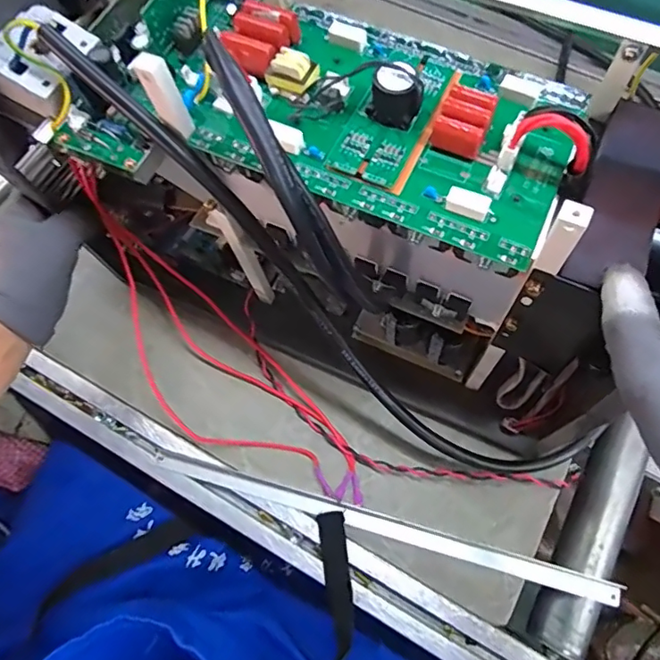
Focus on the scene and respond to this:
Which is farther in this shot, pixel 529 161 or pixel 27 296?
pixel 27 296

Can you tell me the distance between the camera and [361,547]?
0.448 metres

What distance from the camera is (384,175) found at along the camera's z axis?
278 millimetres

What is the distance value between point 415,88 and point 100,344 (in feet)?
1.373

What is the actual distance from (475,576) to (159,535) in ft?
1.047

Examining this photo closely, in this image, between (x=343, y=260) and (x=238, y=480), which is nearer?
(x=343, y=260)

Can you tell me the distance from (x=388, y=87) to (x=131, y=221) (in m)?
0.311

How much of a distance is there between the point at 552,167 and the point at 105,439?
0.442 meters

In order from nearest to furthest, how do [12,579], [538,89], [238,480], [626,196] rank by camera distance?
[626,196] < [538,89] < [238,480] < [12,579]

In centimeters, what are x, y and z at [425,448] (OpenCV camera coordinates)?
(9.0, 10.8, 47.3)

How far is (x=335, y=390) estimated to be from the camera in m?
0.500

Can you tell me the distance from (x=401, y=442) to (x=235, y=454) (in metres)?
0.150

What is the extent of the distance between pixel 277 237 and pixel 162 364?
0.201m

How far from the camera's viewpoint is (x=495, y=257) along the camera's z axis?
0.853ft

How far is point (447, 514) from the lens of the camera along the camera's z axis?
0.450m

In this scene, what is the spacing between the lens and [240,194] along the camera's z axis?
0.364m

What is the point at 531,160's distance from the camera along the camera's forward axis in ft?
0.910

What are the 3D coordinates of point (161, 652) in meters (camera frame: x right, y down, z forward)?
(-0.095, 0.185, 0.320)

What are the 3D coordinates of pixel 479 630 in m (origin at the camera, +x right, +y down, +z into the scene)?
(0.123, 0.242, 0.421)

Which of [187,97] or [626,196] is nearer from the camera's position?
[626,196]

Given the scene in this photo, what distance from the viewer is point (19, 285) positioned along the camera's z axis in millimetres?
419

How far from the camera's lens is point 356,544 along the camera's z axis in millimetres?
449

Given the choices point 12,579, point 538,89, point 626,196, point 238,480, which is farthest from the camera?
point 12,579
